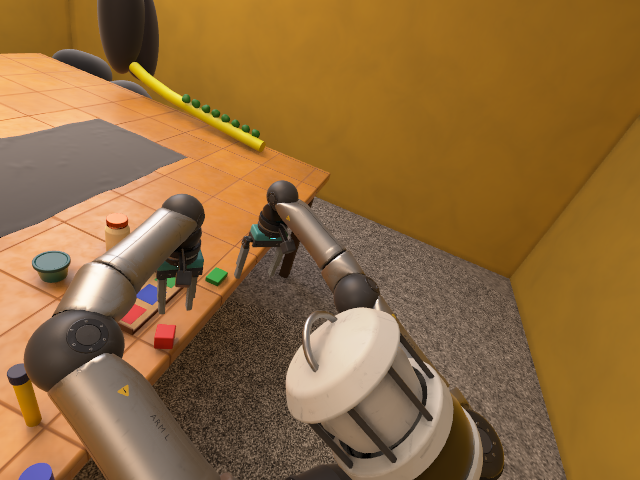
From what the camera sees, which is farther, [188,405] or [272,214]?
[188,405]

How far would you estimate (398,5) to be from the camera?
94.99 inches

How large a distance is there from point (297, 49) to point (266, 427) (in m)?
2.625

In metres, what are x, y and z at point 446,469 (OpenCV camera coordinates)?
(0.112, 0.203, 0.308)

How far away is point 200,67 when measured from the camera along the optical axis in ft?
9.985

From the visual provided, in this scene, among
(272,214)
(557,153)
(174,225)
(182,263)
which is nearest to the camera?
(174,225)

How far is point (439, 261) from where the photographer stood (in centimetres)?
299.2

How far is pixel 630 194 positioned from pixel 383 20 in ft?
6.394

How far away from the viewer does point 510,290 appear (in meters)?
2.945

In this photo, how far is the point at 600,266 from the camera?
6.742 ft

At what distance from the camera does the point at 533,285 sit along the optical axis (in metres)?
2.675

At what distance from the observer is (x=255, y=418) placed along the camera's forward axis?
4.829ft

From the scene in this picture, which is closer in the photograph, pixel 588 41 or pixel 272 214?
pixel 272 214

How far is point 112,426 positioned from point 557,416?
7.507 feet

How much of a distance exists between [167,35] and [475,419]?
3.557 meters

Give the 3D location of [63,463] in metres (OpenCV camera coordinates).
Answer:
(-0.424, 0.369, 0.574)

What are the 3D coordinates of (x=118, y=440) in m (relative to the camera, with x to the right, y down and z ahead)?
(-0.195, 0.194, 0.337)

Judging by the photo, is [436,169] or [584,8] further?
[436,169]

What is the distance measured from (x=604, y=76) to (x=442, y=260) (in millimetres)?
1657

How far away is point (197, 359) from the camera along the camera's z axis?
5.288 feet

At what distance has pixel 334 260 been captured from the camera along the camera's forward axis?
0.673m

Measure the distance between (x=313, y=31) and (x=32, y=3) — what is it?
7.751 ft

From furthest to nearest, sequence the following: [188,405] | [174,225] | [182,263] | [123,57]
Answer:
[123,57] > [188,405] > [182,263] > [174,225]
